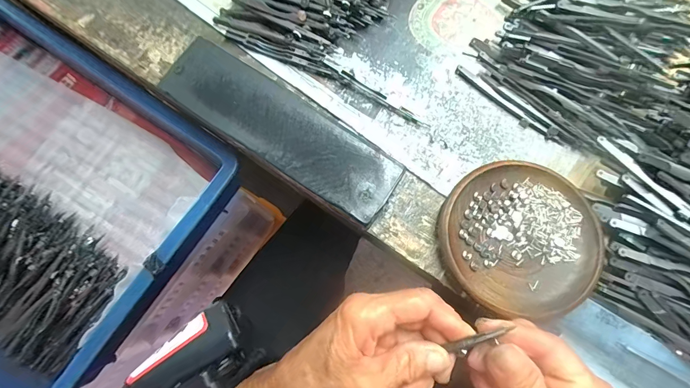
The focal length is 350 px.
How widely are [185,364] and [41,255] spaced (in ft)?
0.791

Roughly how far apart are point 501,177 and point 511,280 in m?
0.078

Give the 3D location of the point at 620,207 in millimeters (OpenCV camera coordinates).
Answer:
(202, 10, 259)

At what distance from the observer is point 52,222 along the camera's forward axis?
0.354 meters

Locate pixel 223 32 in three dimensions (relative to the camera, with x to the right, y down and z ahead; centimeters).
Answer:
(-10.8, -14.4, 31.3)

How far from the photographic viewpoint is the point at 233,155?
0.322m

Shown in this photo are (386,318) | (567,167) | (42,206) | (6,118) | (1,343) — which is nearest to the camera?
(386,318)

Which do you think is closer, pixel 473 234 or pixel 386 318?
pixel 386 318

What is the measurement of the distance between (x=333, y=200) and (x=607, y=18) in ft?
0.837

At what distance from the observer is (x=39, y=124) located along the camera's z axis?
403 millimetres

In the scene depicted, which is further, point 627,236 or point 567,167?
point 567,167

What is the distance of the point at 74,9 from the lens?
31.0cm

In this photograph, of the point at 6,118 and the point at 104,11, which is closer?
the point at 104,11

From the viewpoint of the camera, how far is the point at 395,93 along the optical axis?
12.02 inches

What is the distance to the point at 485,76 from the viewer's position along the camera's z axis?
0.304 m

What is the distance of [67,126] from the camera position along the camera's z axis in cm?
40.5

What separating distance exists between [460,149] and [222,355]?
0.754ft

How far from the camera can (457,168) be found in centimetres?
29.0

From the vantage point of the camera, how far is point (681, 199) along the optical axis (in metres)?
0.241

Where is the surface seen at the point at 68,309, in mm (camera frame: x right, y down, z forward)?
(-253, 106, 323)

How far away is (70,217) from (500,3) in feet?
1.577

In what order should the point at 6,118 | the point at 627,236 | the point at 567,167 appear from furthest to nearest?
the point at 6,118, the point at 567,167, the point at 627,236

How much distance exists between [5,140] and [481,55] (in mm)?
527
